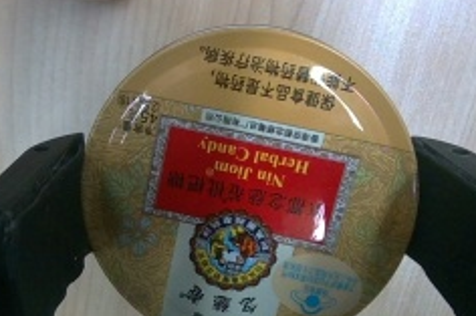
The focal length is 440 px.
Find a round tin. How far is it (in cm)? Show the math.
Pixel: (249, 198)
Edge pixels: (83, 188), (414, 188)
Apparent span = 414 − 83 = 331 px
Actual span ≈ 6.7 cm
Depth = focal length × actual span ÷ apparent span = 440 × 6.7 ÷ 331 = 8.9 cm
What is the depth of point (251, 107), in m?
0.083
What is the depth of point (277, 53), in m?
0.081
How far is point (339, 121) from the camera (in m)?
0.083
